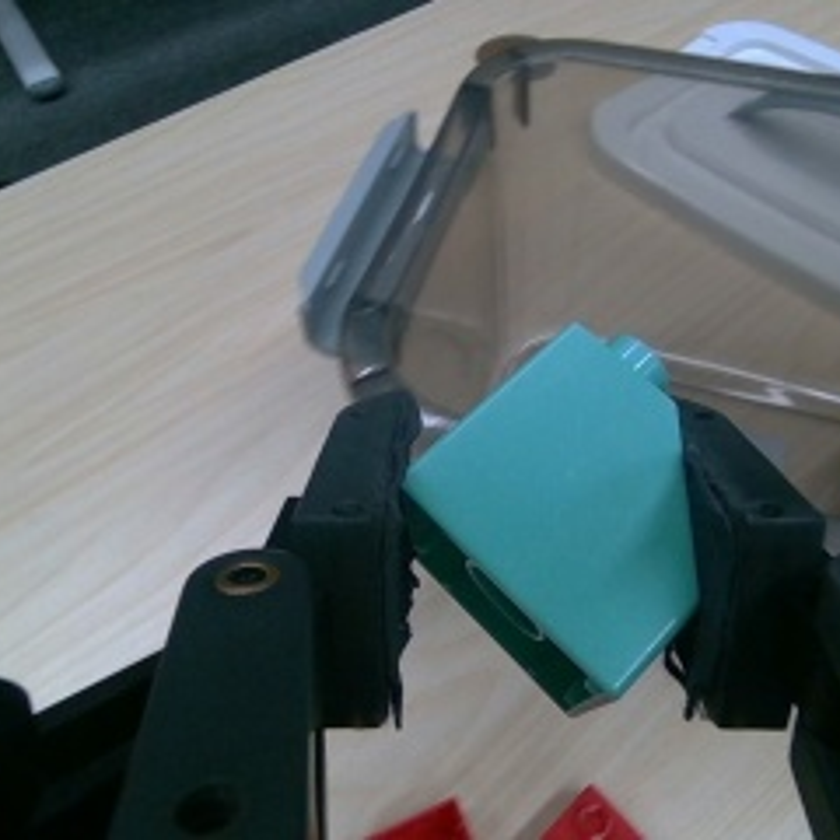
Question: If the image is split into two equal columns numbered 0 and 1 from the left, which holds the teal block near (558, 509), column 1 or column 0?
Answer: column 1

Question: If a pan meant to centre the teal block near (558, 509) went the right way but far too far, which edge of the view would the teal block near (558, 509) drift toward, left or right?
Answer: left

